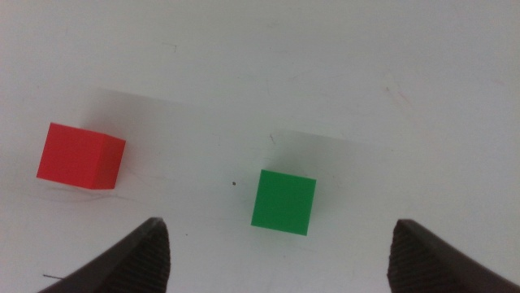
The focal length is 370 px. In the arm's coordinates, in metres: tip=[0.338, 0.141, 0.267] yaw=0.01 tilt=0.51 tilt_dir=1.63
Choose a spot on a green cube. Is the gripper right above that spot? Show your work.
Green cube: at (286, 190)
Spot straight below the gripper: (274, 219)
Offset right in the image ≈ 0.010 m
Offset up in the image ≈ 0.025 m
Image right, in the arm's axes = (cos(yaw), sin(yaw)) = (cos(0.01), sin(0.01)) = (1.000, 0.010)
Image up, in the arm's axes = (-sin(yaw), cos(yaw)) = (-0.010, 1.000)
Move = offset right × image right + offset up × image up = 0.010 × (1.000, 0.010) + 0.025 × (-0.010, 1.000) = (0.010, 0.025) m
Target = tip + move = (0.338, 0.141) + (0.010, 0.025) = (0.348, 0.166) m
Length of the move = √(0.010² + 0.025²) = 0.027 m
Lined up (within 0.02 m)? 0.027 ≥ 0.02, so no
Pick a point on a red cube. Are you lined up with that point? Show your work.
Red cube: at (80, 162)
Spot straight below the gripper: (274, 219)
Offset right in the image ≈ -0.162 m
Offset up in the image ≈ 0.047 m
Image right, in the arm's axes = (cos(yaw), sin(yaw)) = (cos(0.01), sin(0.01)) = (1.000, 0.010)
Image up, in the arm's axes = (-sin(yaw), cos(yaw)) = (-0.010, 1.000)
Move = offset right × image right + offset up × image up = -0.162 × (1.000, 0.010) + 0.047 × (-0.010, 1.000) = (-0.162, 0.045) m
Target = tip + move = (0.338, 0.141) + (-0.162, 0.045) = (0.176, 0.186) m
Length of the move = √((-0.162)² + 0.045²) = 0.168 m
Lined up (within 0.02 m)? 0.168 ≥ 0.02, so no
